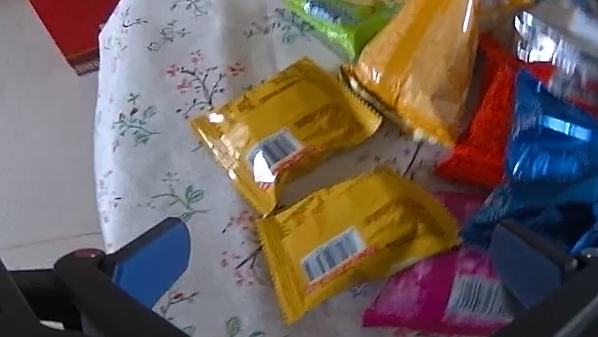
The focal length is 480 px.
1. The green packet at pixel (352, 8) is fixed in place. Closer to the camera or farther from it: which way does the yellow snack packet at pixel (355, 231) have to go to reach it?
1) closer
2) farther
2
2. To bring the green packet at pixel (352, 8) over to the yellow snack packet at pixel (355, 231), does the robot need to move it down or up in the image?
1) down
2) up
1
